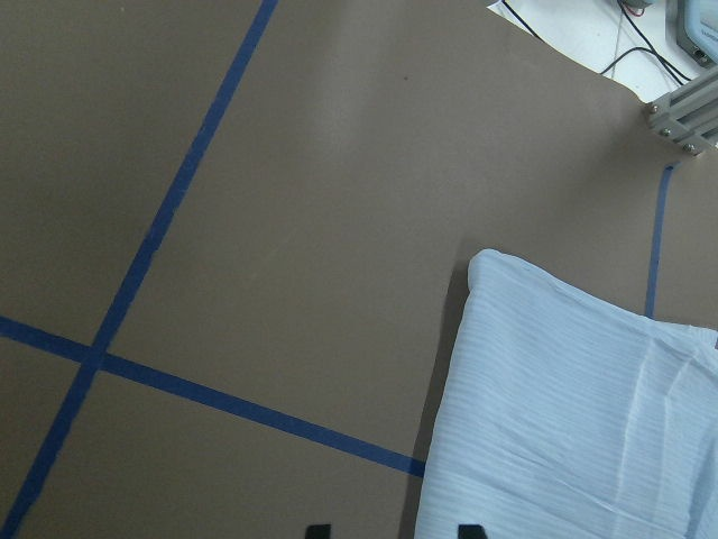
From where the picture was taken, the point at (250, 352) is about 33cm away.
From where the picture was taken, the point at (269, 97) is about 38cm away.
From where the picture was taken, the point at (260, 98) is about 38cm away.
